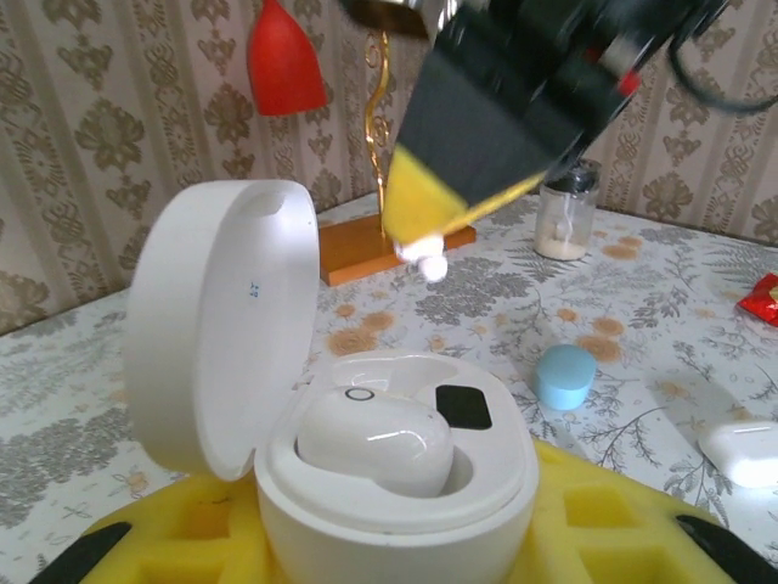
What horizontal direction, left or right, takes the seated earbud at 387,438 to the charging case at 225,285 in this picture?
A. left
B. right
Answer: A
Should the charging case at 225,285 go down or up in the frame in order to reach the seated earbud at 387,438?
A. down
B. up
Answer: A
